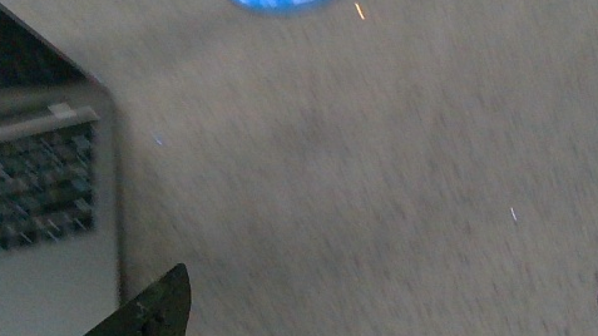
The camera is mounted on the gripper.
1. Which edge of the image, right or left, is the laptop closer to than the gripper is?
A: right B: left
B
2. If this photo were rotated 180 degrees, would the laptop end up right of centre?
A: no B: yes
B
